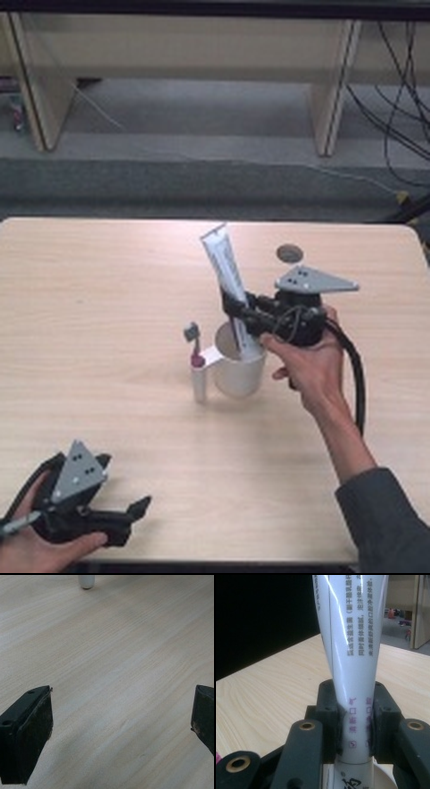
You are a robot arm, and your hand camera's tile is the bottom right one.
| extra depth of the point at (386, 628) over the white plastic toothpaste tube @ (352, 659) | 204.2 cm |
| camera-to-point at (369, 743) distance | 8.0 cm |
| point-to-point distance the point at (287, 617)–the white plastic toothpaste tube @ (352, 659) | 62.5 cm |
